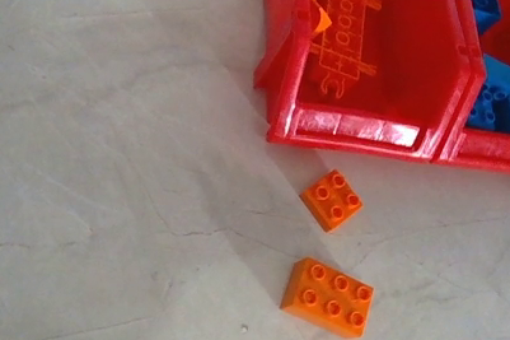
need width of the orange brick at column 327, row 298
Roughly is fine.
Roughly 3 cm

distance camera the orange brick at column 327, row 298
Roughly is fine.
Roughly 30 cm

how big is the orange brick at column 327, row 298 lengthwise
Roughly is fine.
Roughly 5 cm

